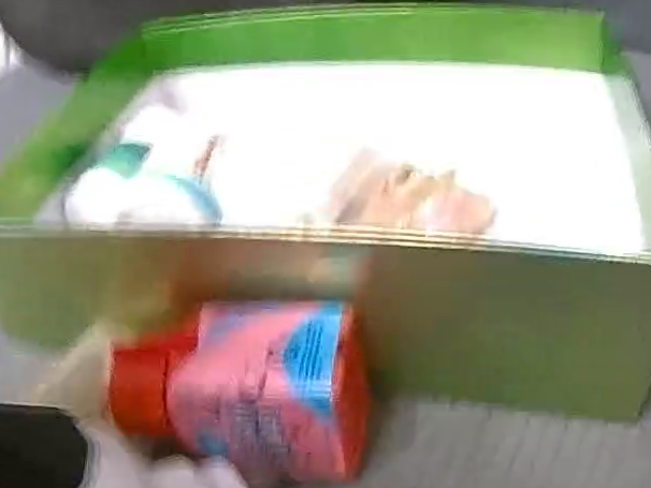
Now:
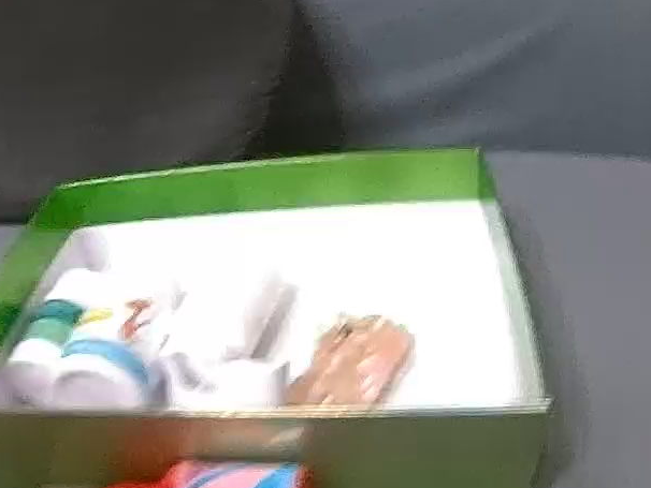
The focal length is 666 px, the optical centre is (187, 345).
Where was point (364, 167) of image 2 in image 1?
[480, 22]
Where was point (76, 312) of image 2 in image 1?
[148, 151]
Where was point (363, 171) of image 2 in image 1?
[478, 27]
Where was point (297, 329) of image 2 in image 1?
hidden
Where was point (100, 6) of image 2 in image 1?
out of view
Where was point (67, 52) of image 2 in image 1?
out of view
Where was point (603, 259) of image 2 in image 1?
out of view
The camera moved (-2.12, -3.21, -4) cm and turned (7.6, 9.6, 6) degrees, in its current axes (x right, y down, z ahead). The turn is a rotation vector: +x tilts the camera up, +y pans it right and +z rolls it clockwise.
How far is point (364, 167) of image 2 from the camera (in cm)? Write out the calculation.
Same point in image 1: (480, 22)
Lens distortion: too large to triangulate
Depth by eye ≈ 36.4 cm
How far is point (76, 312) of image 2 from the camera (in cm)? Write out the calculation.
Same point in image 1: (148, 151)
Lens distortion: too large to triangulate
Depth by eye ≈ 37.1 cm
